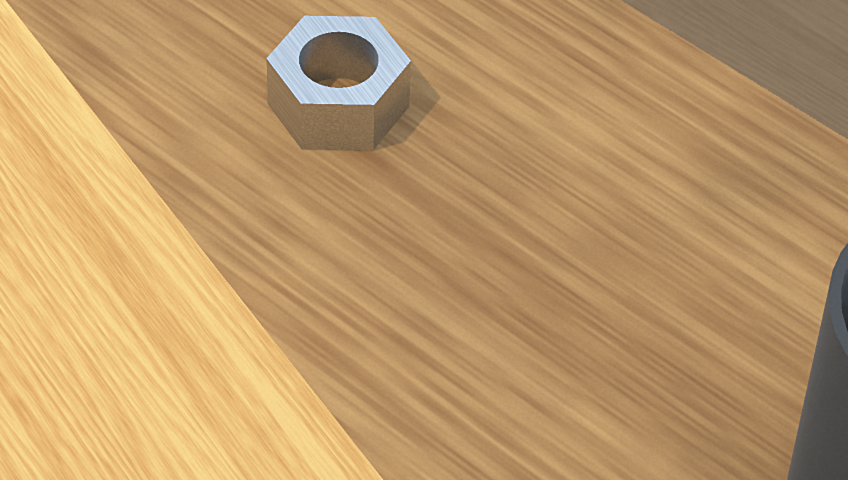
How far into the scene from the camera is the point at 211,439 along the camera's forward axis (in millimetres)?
740

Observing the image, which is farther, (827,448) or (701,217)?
(701,217)

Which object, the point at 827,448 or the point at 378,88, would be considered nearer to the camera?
the point at 827,448

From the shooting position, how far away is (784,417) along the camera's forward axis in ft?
2.466

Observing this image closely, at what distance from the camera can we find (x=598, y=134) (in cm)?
82.4

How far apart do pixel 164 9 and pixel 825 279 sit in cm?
23.2

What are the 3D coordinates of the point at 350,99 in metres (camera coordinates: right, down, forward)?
(-0.022, -0.043, 0.802)

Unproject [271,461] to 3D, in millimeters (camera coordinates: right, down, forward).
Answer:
(-42, 62, 736)

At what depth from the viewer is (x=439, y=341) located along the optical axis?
2.516 ft

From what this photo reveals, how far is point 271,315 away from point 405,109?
0.092 m

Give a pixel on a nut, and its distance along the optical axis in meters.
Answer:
[344, 59], 0.831 meters

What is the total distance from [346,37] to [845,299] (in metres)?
0.216

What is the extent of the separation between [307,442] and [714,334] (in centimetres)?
12.5

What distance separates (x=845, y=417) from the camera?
646 millimetres

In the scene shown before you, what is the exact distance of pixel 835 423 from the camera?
652mm

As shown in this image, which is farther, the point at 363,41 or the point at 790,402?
the point at 363,41

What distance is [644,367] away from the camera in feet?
2.501

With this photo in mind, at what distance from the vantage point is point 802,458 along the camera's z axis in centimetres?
68.2
